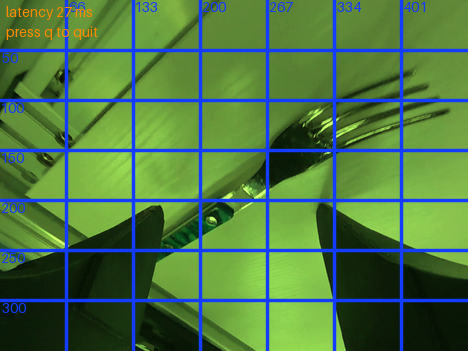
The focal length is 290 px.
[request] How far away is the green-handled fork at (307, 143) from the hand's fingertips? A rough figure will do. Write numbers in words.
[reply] five centimetres
